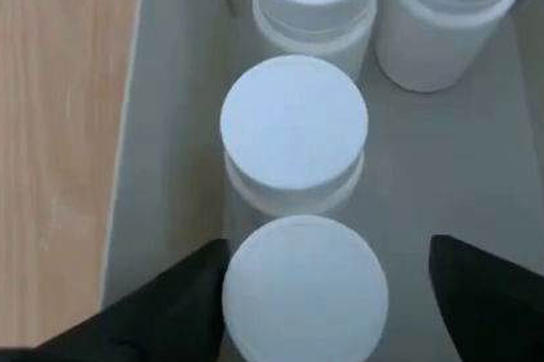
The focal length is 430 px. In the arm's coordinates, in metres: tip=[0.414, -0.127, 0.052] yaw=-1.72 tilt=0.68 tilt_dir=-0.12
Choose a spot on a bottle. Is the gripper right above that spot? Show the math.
Bottle: at (304, 289)
Going straight down, the gripper lands at: (327, 250)
Offset right in the picture ≈ -0.006 m
Offset up in the picture ≈ -0.012 m
Picture right, in the arm's axes = (cos(yaw), sin(yaw)) = (cos(-1.72), sin(-1.72)) = (-0.149, -0.989)
Picture up, in the arm's axes = (-sin(yaw), cos(yaw)) = (0.989, -0.149)
Move = offset right · picture right + offset up · picture up = -0.006 · (-0.149, -0.989) + (-0.012) · (0.989, -0.149) = (-0.011, 0.008) m
Target = tip + move = (0.414, -0.127) + (-0.011, 0.008) = (0.403, -0.119) m
Length of the move = √((-0.011)² + 0.008²) = 0.014 m
Lined up (within 0.02 m)? 0.014 < 0.02, so yes
